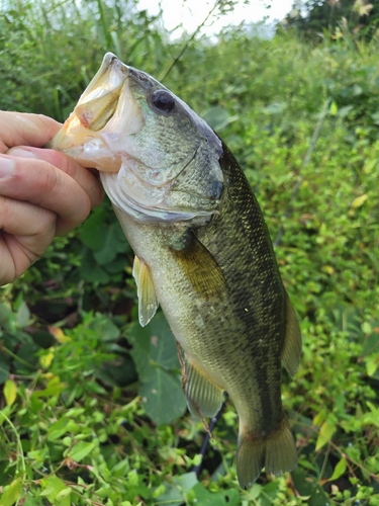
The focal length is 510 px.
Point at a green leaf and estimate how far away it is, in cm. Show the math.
Position in the image: (158, 369)
Edge pixels: (154, 317), (167, 422)
Apparent size = √((167 − 154)² + (422 − 317)²) = 106 px
Actual size ≈ 10.0 cm
Depth = focal length × actual size ÷ apparent size = 510 × 10.0 ÷ 106 = 48.1 cm
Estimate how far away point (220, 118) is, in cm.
67.1
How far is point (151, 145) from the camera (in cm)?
32.4
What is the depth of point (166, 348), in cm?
49.8
